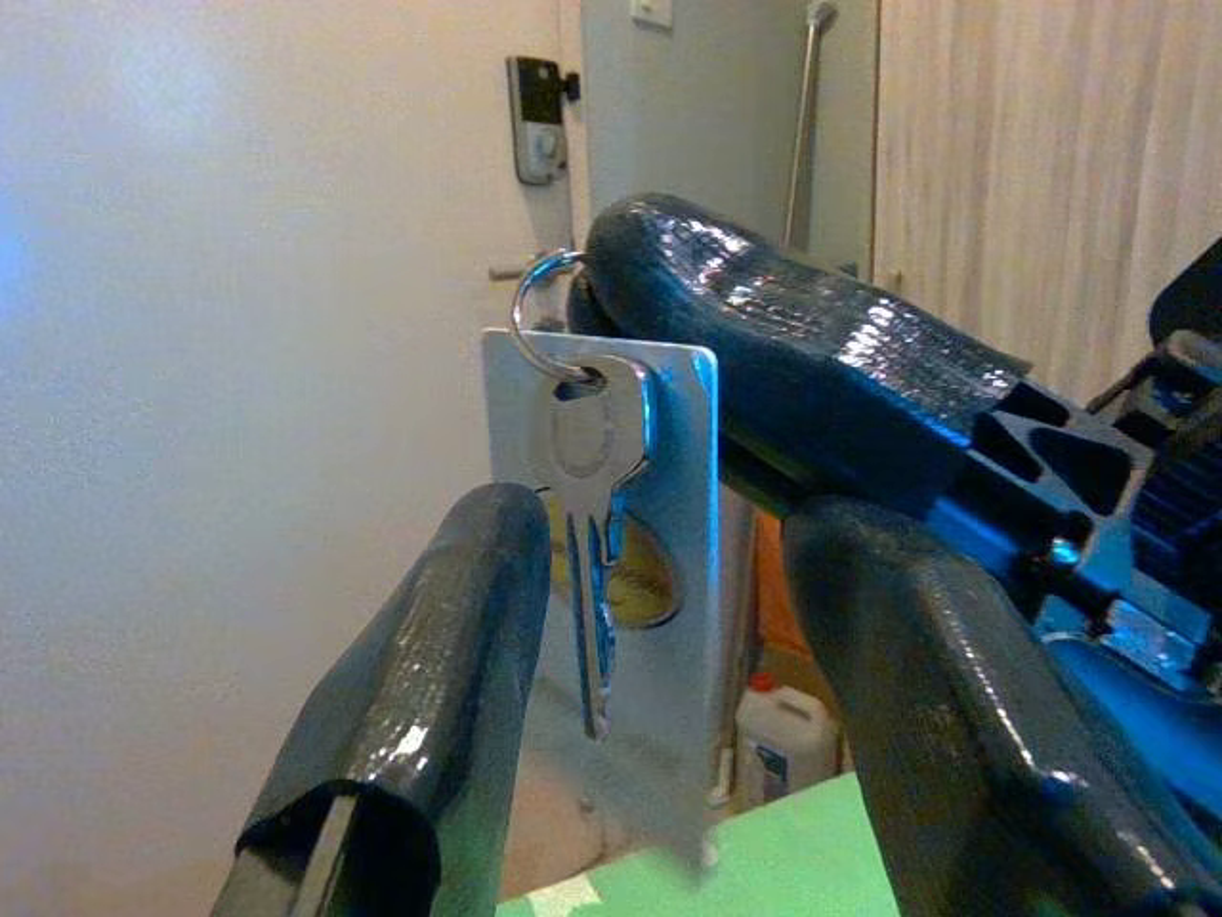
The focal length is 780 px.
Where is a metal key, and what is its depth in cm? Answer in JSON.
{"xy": [592, 438], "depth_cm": 11.1}
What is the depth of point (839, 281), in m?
0.112
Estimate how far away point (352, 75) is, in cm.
78.4
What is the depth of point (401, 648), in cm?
6.4
